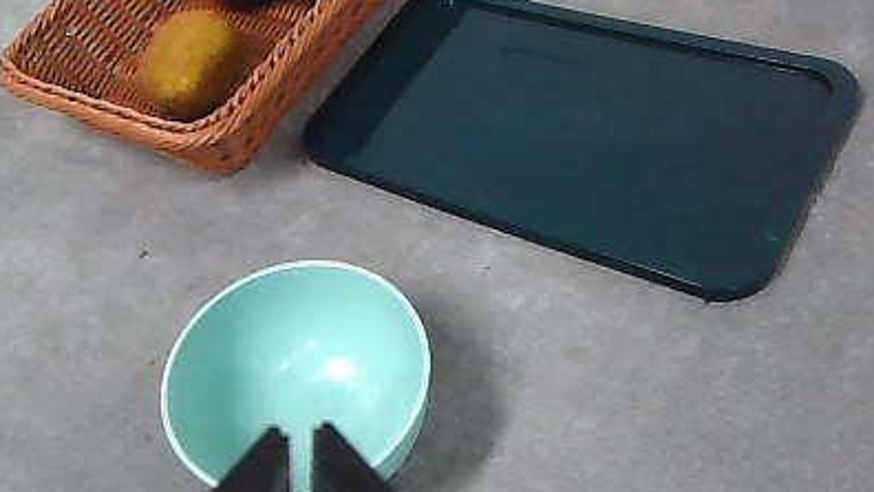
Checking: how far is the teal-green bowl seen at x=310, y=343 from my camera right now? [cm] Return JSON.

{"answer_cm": 48.2}

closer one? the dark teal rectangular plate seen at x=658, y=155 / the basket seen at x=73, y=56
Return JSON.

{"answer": "dark teal rectangular plate"}

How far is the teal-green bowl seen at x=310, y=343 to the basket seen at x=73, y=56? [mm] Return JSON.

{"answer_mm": 284}

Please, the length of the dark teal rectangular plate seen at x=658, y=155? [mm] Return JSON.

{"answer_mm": 266}

